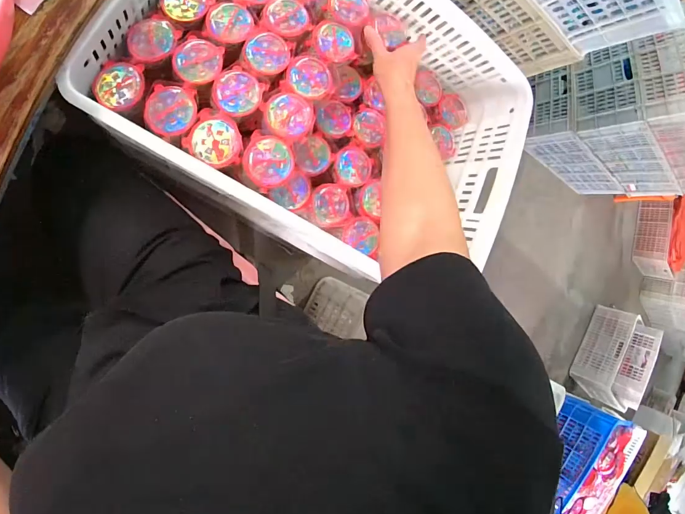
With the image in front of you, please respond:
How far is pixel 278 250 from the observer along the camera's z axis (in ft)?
3.415

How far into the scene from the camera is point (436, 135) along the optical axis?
66.9cm

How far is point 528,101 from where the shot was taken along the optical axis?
0.554m

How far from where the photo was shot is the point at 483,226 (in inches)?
21.81

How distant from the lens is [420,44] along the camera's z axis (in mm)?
514

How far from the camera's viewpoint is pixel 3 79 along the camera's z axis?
0.764 feet

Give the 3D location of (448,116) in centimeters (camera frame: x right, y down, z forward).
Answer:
(21.4, -25.6, 67.1)

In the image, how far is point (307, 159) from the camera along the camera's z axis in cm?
58.0

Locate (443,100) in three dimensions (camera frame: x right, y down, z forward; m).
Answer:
(0.209, -0.287, 0.666)

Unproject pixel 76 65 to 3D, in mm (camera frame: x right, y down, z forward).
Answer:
(-277, -212, 296)

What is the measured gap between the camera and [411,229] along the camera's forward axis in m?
0.389

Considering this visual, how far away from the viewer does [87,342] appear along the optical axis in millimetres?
307
